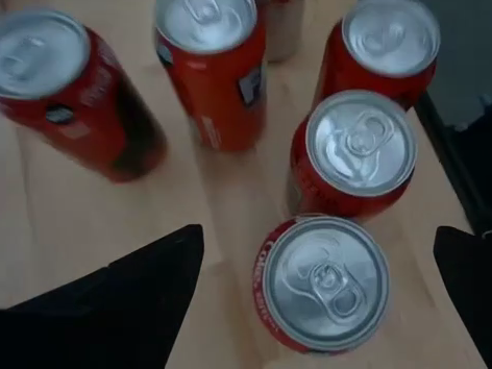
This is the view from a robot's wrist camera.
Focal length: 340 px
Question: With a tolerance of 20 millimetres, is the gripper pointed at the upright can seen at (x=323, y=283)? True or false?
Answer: false

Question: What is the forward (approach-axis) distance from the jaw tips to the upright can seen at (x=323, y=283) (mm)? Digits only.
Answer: 23

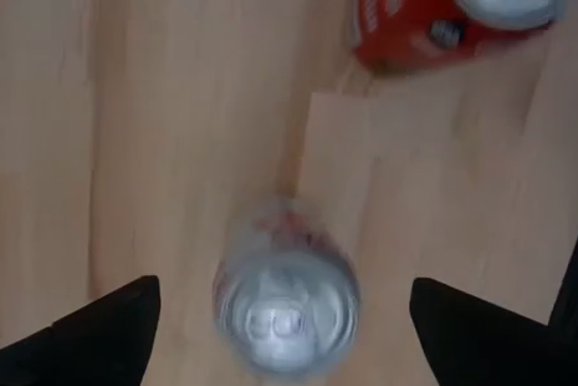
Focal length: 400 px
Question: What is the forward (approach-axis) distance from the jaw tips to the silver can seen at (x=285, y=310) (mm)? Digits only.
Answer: 41

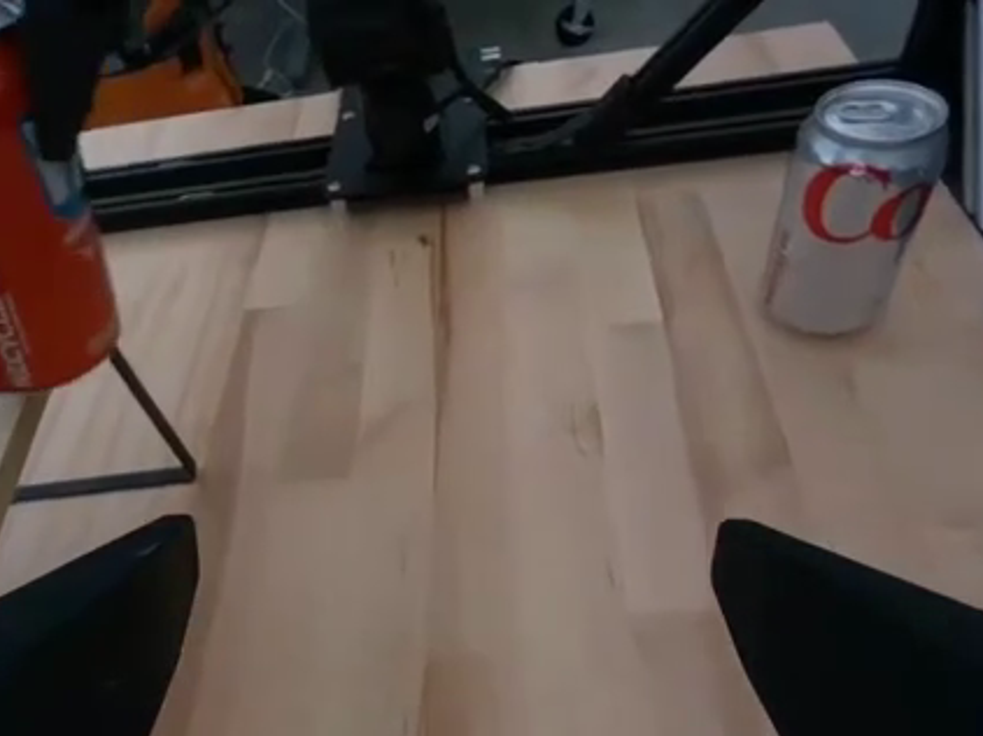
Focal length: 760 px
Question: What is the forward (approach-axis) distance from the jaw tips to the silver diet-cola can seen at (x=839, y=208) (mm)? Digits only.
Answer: 280

